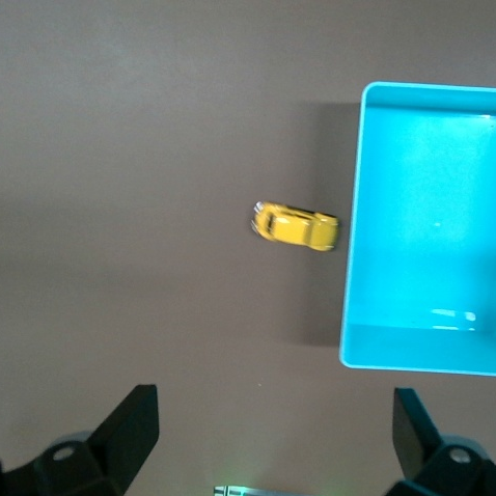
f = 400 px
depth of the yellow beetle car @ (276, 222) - 511 millimeters.
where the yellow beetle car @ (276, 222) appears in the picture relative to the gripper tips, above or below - Above.
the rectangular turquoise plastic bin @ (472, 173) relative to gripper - 228 millimeters to the right / 117 millimeters up / 362 millimeters forward.
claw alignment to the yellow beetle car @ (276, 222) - 23 millimeters to the left / 55 millimeters up.
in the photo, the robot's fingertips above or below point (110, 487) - Above.
